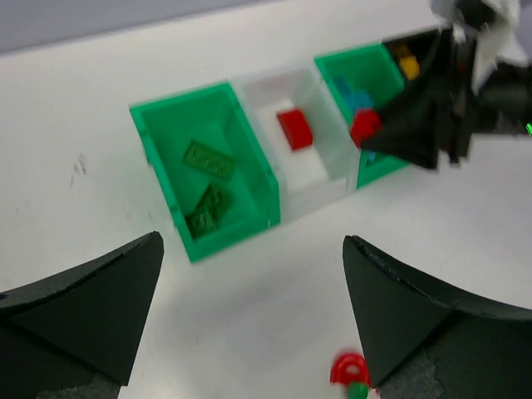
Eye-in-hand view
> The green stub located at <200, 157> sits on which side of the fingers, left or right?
left
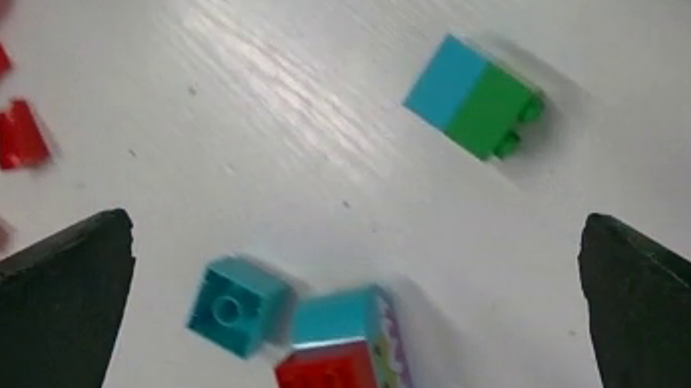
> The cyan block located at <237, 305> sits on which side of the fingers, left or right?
left
